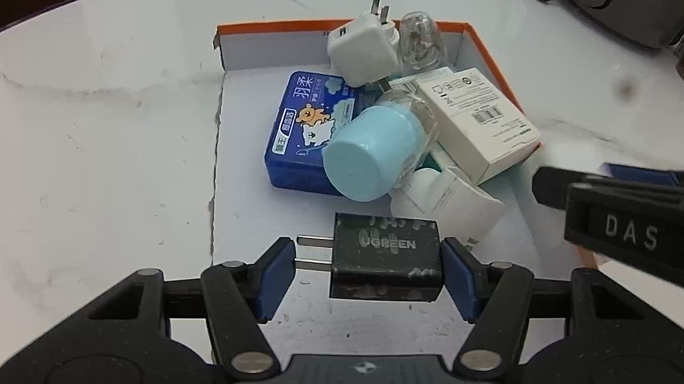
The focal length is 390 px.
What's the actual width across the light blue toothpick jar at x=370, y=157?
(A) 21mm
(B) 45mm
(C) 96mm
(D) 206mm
(B) 45mm
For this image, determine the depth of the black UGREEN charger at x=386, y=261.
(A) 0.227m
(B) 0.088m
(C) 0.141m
(C) 0.141m
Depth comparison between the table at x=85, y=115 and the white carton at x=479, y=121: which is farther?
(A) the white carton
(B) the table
(B) the table
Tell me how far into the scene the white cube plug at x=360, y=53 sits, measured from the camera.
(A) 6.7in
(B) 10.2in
(B) 10.2in
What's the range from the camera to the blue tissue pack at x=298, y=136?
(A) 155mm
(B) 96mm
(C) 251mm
(C) 251mm
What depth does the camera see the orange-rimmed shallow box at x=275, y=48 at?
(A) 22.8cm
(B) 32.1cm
(B) 32.1cm
